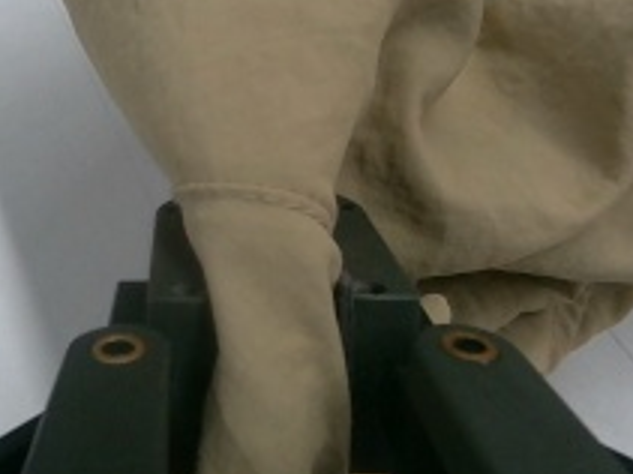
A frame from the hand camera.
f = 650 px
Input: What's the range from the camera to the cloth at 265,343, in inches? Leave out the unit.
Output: 3.0
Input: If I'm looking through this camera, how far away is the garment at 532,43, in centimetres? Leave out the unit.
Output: 12.5
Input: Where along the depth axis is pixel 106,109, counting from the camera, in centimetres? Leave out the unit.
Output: 19.0
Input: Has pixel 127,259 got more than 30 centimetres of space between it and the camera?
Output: Nope
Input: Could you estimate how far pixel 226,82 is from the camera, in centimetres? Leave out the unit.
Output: 8.3
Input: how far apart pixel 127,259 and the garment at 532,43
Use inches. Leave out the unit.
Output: 4.1
